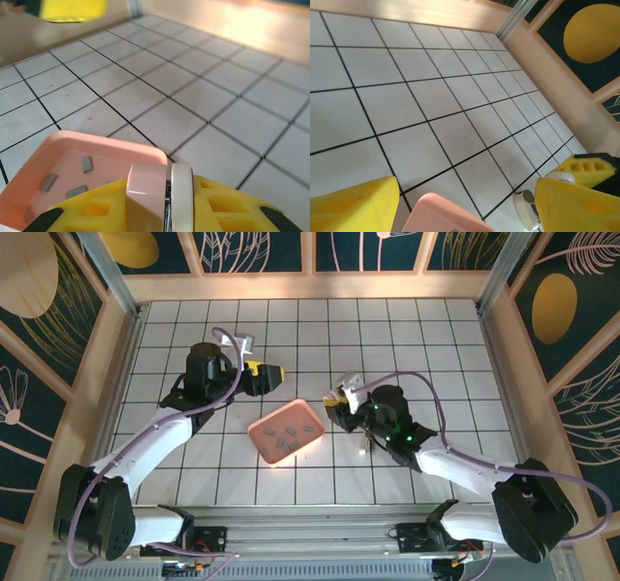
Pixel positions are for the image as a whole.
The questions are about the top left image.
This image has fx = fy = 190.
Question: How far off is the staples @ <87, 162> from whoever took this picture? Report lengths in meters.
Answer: ~0.287 meters

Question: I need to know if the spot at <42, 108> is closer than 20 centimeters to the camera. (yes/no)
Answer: no

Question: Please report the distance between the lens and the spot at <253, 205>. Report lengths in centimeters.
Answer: ~6.3 centimeters

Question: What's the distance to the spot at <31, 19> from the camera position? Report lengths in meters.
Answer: ~0.562 meters

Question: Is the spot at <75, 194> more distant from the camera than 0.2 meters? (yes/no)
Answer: yes

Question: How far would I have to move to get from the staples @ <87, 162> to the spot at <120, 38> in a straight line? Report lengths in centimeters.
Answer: ~44.4 centimeters

